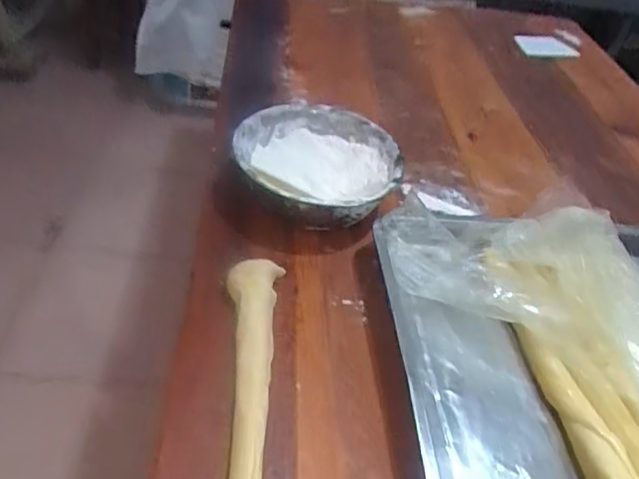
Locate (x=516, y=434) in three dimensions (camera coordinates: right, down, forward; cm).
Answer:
(20.2, 20.0, 53.4)

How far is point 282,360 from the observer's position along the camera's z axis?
1.800 feet

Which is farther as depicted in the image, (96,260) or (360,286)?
(96,260)

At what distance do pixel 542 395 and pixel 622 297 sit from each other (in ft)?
0.450

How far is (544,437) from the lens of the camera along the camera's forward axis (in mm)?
524

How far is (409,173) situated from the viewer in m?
0.792

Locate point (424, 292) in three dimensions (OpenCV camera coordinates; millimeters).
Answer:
(122, 62, 604)

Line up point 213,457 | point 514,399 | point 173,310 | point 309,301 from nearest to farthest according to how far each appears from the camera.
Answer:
point 213,457, point 514,399, point 309,301, point 173,310

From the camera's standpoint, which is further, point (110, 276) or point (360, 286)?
point (110, 276)

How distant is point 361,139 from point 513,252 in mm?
288

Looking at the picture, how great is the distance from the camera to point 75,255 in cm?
150.3

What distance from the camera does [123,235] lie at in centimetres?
148.7

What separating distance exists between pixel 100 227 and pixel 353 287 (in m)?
1.124

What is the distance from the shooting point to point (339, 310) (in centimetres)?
61.1

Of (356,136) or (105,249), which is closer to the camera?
(356,136)

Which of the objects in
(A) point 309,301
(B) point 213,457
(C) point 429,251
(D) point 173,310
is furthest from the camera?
(D) point 173,310

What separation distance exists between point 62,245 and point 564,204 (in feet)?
4.650

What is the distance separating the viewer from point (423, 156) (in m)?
0.932

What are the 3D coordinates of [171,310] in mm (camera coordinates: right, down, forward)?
(-379, 182, 1330)

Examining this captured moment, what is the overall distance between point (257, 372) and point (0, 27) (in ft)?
5.242

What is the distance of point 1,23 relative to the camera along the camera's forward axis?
1567 millimetres

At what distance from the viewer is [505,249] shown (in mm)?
638

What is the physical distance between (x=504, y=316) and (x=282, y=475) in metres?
0.286
